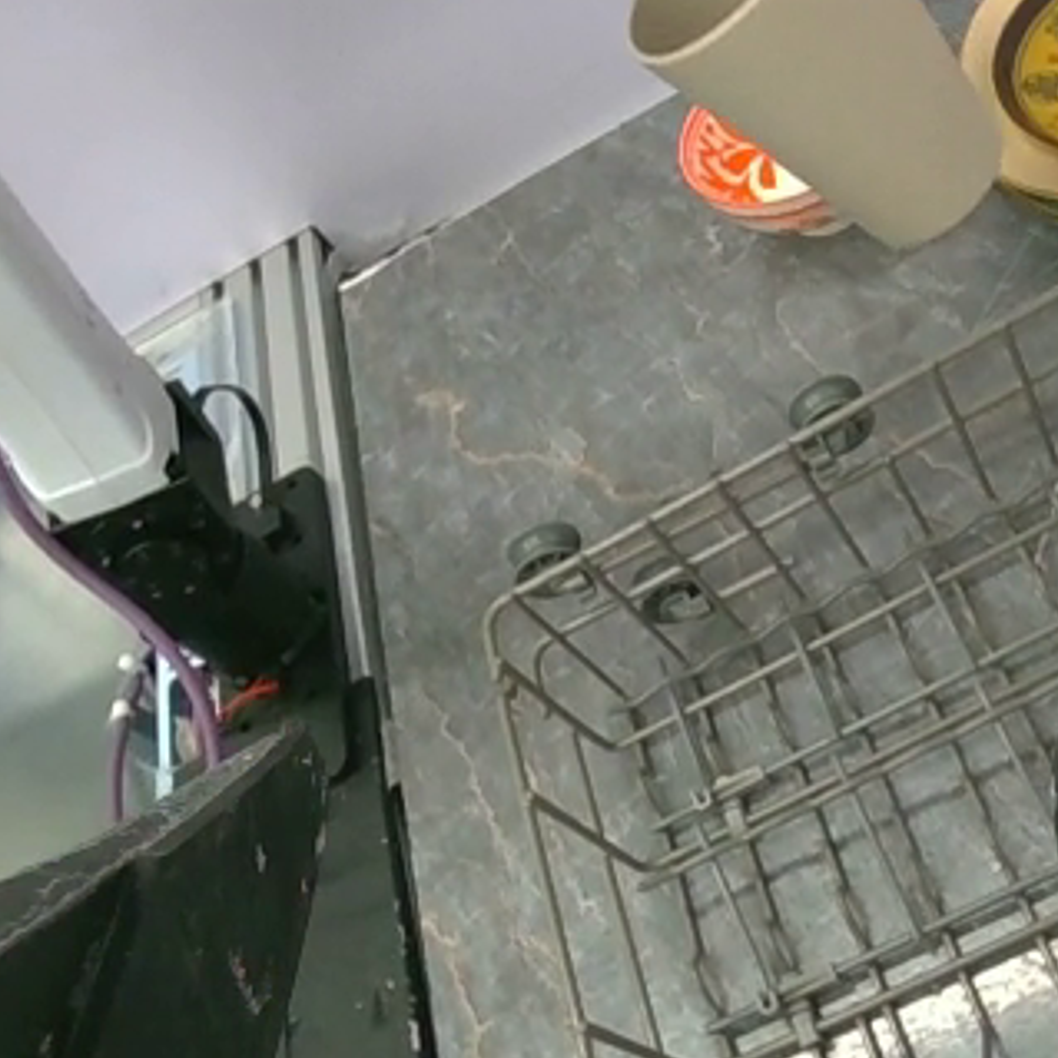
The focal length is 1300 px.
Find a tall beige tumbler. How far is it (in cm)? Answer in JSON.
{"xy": [817, 54], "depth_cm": 41.4}
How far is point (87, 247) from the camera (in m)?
0.816
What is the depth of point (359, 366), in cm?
75.3
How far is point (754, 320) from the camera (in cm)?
64.1
